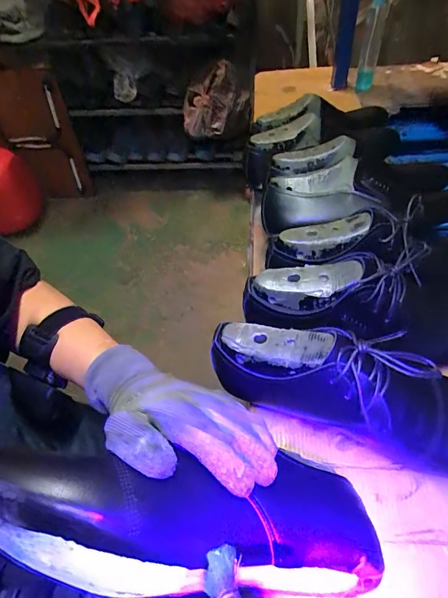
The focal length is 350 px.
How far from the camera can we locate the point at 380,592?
24.6cm

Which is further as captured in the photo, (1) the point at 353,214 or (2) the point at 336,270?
(1) the point at 353,214

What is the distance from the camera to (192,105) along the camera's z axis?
4.720 feet

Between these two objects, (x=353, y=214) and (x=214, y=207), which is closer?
(x=353, y=214)

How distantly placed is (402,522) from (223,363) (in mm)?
187

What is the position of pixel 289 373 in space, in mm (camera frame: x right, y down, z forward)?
(53, 60, 285)

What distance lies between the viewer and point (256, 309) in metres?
0.357

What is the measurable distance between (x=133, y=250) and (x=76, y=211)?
1.096 feet

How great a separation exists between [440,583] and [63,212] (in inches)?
68.37

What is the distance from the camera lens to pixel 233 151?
1.604 meters

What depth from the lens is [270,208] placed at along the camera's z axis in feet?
1.578

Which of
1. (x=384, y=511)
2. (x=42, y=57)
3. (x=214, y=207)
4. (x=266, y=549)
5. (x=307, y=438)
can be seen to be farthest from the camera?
(x=214, y=207)

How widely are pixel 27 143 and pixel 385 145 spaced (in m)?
1.540

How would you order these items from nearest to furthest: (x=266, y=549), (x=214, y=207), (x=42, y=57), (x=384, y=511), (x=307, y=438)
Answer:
(x=266, y=549)
(x=384, y=511)
(x=307, y=438)
(x=42, y=57)
(x=214, y=207)

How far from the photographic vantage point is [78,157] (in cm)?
159.0

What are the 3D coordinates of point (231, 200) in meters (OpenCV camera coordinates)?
(0.036, -0.509, 1.815)

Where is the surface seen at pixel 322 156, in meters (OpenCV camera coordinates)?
(0.134, -0.194, 0.478)

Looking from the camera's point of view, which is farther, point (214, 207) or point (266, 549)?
point (214, 207)

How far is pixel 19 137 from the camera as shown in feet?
4.920

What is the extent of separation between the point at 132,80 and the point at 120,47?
11.2 centimetres

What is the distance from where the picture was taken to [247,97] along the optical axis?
4.399ft

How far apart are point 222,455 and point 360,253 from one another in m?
0.226

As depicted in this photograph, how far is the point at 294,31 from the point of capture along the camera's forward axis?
1.275 m
